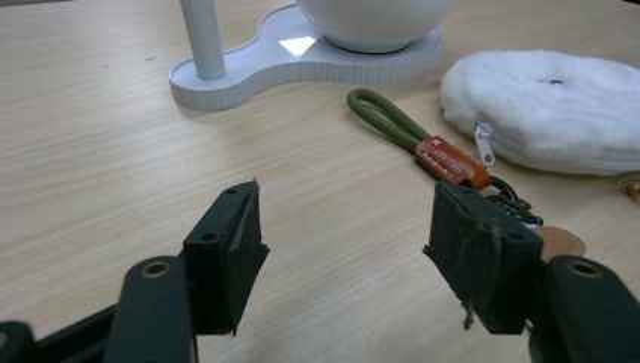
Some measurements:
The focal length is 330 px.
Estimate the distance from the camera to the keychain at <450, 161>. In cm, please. around 17.3 cm
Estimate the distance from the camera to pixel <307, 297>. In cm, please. around 12.8 cm
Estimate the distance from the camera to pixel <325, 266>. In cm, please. around 13.8 cm
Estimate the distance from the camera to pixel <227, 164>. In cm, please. around 18.2 cm
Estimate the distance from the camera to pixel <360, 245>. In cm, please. around 14.7 cm
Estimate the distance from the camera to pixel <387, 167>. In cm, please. around 18.6 cm
